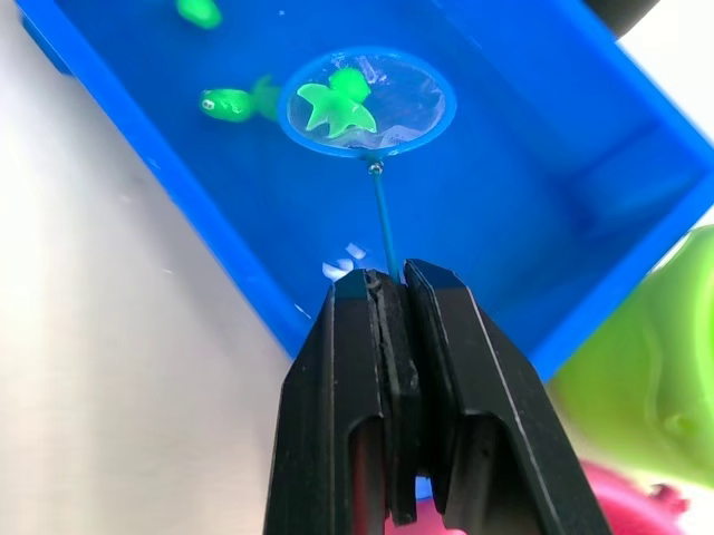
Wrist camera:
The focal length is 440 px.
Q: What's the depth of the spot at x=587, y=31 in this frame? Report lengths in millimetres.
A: The distance from the camera to the spot at x=587, y=31 is 225 mm.
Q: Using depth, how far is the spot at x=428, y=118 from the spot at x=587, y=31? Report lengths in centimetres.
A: A string stretched from the spot at x=428, y=118 to the spot at x=587, y=31 would measure 12.0 cm.
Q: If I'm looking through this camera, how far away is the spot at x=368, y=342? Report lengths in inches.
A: The camera sees the spot at x=368, y=342 at a depth of 2.5 in.
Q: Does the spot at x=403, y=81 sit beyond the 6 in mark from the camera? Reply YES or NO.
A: YES
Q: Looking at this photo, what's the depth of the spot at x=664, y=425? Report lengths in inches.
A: The distance between the lens and the spot at x=664, y=425 is 7.3 in.
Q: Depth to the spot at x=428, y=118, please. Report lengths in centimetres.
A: Along the camera's viewing axis, the spot at x=428, y=118 is 17.8 cm out.
